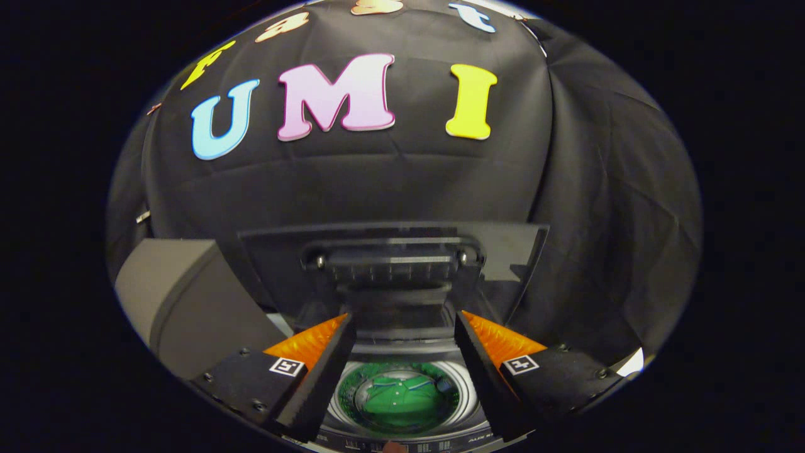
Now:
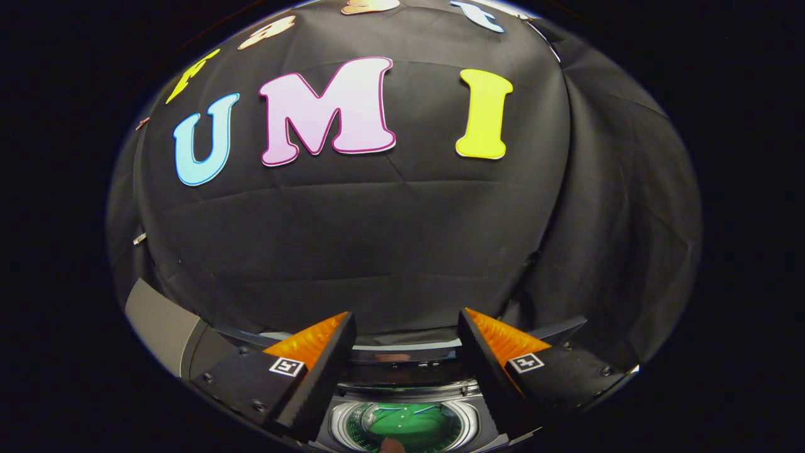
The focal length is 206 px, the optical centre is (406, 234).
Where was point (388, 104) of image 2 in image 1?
[390, 91]
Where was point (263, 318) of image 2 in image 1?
[264, 295]
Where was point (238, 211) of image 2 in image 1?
[249, 181]
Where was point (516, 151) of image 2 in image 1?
[500, 133]
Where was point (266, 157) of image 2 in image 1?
[282, 133]
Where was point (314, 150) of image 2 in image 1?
[325, 127]
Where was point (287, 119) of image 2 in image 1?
[303, 102]
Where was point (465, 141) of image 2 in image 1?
[454, 123]
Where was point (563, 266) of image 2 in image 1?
[549, 239]
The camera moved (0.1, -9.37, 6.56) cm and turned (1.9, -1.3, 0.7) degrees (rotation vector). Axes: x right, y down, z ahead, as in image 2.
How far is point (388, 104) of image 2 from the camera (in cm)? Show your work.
Same point in image 1: (390, 91)
Lens distortion: too large to triangulate
Estimated depth ≈ 38.6 cm
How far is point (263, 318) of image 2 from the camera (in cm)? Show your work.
Same point in image 1: (264, 295)
Lens distortion: too large to triangulate
Estimated depth ≈ 67.7 cm
